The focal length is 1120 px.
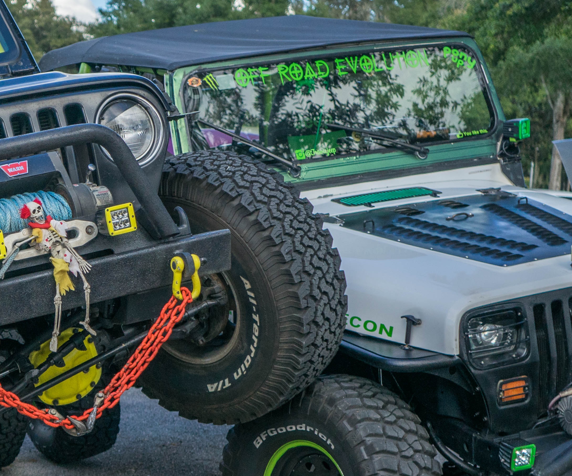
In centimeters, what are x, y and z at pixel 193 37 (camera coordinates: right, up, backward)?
(-51, 111, -616)

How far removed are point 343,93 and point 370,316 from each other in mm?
1870

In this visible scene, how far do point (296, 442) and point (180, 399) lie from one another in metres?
0.46

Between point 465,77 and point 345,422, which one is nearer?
point 345,422

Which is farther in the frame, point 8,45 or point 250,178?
point 8,45

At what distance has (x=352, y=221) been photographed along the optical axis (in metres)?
4.85

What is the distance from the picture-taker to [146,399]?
7.77 metres

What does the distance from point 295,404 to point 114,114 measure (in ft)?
4.08

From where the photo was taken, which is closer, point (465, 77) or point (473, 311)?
point (473, 311)

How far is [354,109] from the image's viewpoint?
5.78 meters

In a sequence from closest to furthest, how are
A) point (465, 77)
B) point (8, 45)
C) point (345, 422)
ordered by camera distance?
point (345, 422) → point (8, 45) → point (465, 77)

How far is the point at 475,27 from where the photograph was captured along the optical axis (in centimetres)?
2789

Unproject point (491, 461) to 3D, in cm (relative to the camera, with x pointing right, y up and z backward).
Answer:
(69, -75, -393)

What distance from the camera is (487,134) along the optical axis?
242 inches

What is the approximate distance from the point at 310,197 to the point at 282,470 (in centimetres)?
152

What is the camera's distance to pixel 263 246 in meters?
3.88

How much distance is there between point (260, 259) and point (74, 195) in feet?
2.28

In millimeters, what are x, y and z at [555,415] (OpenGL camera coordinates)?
(929, -615, -4053)

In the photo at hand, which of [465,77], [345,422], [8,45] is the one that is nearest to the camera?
[345,422]

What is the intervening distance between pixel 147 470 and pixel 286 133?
6.68ft

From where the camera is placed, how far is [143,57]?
5626 mm

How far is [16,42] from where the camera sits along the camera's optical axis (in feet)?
16.7

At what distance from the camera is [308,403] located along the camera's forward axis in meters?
4.09
